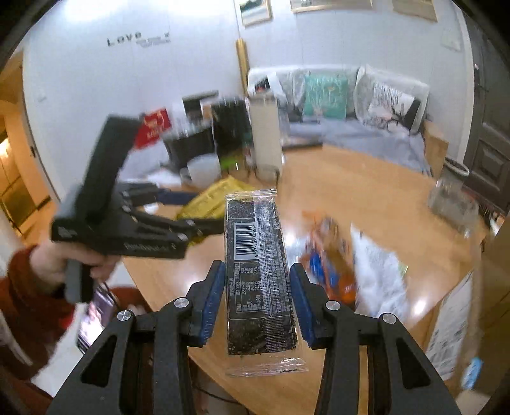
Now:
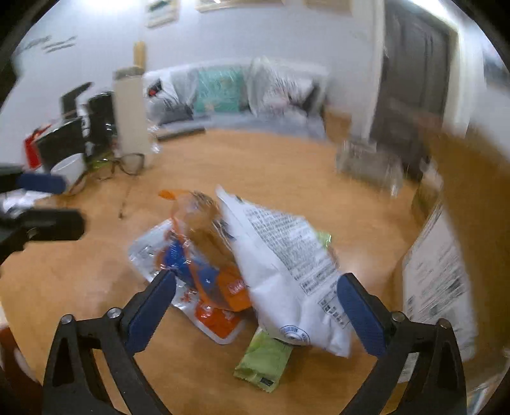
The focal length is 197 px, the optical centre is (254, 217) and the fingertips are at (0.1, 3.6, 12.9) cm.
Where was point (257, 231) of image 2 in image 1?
[369, 259]
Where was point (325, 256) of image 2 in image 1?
[400, 281]
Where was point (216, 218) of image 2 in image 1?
[340, 238]
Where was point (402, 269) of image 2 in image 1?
[439, 308]
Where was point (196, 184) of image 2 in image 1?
[321, 203]
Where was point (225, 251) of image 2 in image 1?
[346, 263]
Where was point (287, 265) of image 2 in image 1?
[380, 279]
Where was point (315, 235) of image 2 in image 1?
[398, 266]
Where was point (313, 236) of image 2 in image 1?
[397, 266]
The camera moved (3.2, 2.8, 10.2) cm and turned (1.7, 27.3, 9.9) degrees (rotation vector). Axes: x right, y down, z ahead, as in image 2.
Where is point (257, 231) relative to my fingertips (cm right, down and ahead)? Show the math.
Same point in image 1: (369, 259)
Lens distortion: too large to triangulate
Depth by eye ~ 12.1 cm
Right of the camera = (x - centre x) * depth / focal length = (257 - 254) * 12.1 / 197 = 0.2 cm
Down from the camera = (y - centre y) * depth / focal length = (231 - 217) * 12.1 / 197 = 0.9 cm
Offset = (right, down, depth) - fingertips = (0.2, 0.9, 12.1) - (0.1, 3.6, 12.9) = (0.1, -2.7, -0.8) cm
Between the fingers? no
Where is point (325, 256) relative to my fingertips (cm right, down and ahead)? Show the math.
Same point in image 1: (400, 281)
Lens distortion: too large to triangulate
Depth by eye ~ 12.6 cm
Right of the camera ~ 4.8 cm
Down from the camera ~ 2.6 cm
Offset = (right, down, depth) - fingertips = (4.8, 2.6, 12.6) - (0.1, 3.6, 12.9) = (4.7, -1.0, -0.3) cm
Between the fingers? maybe
